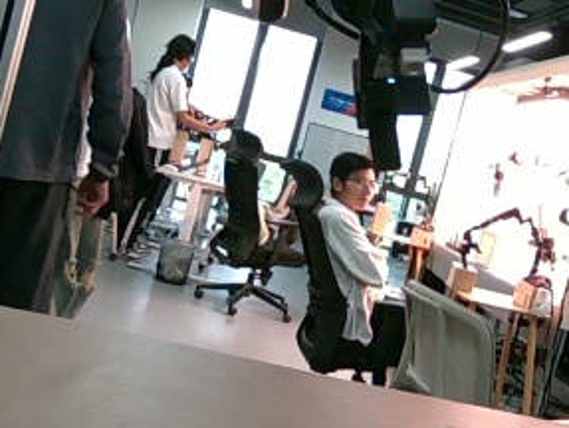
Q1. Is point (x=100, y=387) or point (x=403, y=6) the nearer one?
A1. Point (x=403, y=6)

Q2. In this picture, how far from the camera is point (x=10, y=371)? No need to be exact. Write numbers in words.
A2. One hundred eight centimetres

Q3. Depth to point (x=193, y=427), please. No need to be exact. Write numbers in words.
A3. One hundred two centimetres

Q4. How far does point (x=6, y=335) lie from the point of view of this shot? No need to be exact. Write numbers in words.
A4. One hundred twenty-three centimetres

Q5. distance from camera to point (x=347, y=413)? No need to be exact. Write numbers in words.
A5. One hundred twenty-one centimetres

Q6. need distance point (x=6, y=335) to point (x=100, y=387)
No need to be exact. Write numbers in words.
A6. Twenty-two centimetres

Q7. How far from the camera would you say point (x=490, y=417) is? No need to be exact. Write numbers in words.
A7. One hundred thirty-eight centimetres

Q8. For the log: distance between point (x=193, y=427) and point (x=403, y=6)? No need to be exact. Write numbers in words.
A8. Sixty-eight centimetres

